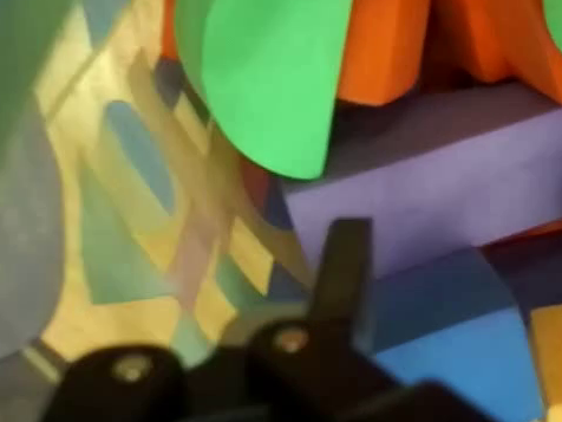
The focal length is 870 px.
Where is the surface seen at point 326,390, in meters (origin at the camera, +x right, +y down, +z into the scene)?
(0.006, 0.021, 0.105)

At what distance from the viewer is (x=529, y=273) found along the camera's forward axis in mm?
301

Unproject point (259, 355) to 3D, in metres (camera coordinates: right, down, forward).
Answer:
(-0.002, 0.018, 0.113)

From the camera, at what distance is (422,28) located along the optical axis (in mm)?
266

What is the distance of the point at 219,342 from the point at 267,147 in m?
0.06

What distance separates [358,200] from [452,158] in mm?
31

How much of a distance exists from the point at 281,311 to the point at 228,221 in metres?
0.04

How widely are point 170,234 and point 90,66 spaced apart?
0.168ft

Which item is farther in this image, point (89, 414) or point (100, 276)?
point (100, 276)

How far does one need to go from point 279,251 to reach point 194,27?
0.10 m

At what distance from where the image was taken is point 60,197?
0.679 feet

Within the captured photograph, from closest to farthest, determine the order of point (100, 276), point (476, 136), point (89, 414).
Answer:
point (89, 414) < point (100, 276) < point (476, 136)

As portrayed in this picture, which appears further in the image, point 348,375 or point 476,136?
point 476,136

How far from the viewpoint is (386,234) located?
0.870 feet

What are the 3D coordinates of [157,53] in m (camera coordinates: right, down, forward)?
(-0.037, -0.048, 0.274)

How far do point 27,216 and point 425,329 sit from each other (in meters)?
0.10

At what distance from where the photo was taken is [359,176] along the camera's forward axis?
10.12 inches

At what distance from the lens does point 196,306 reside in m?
0.25

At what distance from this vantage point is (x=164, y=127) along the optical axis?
267 millimetres

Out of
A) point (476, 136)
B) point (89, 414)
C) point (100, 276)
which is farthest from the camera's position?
point (476, 136)

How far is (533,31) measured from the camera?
0.24m

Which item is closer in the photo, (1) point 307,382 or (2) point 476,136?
(1) point 307,382

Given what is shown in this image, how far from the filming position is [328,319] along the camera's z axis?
122 millimetres
